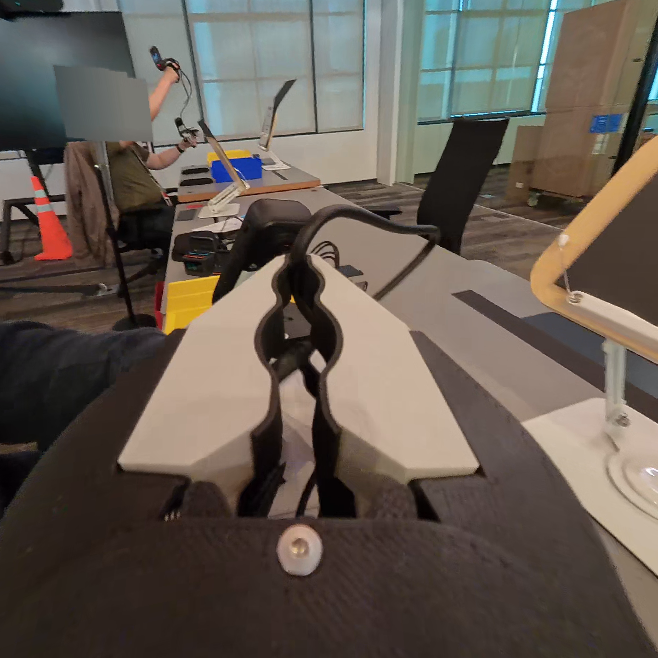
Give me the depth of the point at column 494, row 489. around 2.6 in
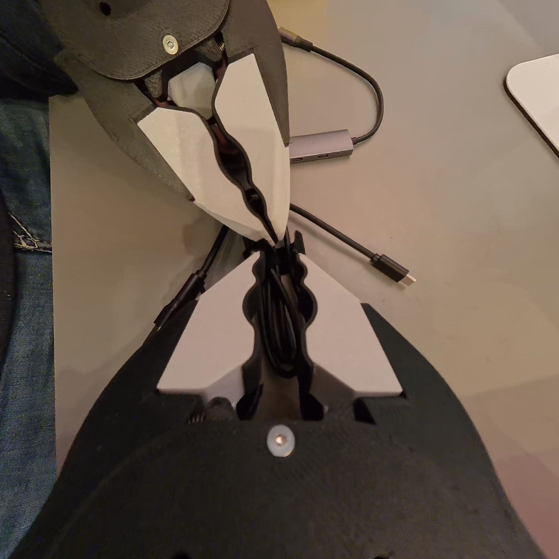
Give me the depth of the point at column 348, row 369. around 2.7 in
